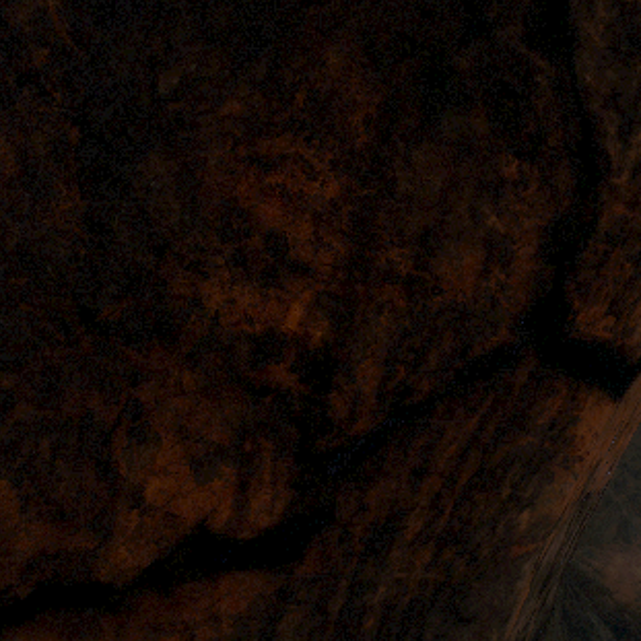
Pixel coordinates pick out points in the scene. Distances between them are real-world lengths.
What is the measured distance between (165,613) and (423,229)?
2.83 ft

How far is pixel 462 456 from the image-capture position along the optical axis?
1.37 metres

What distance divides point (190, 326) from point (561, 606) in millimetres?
2632

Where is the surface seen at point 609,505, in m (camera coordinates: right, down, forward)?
(2.18, 1.40, 4.71)

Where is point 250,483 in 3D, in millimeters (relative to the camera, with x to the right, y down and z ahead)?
(-124, 310, 1288)

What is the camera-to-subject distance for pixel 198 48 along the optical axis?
4.41 ft

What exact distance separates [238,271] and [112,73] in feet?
1.69

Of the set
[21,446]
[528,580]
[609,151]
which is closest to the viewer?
[609,151]

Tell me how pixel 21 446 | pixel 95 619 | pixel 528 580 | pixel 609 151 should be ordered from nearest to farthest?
pixel 609 151
pixel 95 619
pixel 21 446
pixel 528 580

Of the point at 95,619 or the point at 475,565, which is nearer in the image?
the point at 95,619

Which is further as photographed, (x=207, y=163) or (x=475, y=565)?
(x=475, y=565)

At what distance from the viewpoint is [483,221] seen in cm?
120

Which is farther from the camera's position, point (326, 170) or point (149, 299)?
point (149, 299)

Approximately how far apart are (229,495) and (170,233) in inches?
20.8

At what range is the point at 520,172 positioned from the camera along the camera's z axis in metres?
1.19

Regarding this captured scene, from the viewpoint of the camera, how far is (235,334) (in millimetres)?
1296

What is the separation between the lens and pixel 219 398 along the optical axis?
1304 millimetres

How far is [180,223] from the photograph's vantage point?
4.47ft

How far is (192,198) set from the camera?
135 cm

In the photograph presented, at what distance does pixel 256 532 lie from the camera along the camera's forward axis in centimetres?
130

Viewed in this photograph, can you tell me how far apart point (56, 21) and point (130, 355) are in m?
0.74

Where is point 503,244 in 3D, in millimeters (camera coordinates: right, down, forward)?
(354, -145, 1220)

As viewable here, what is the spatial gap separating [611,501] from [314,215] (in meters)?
4.43
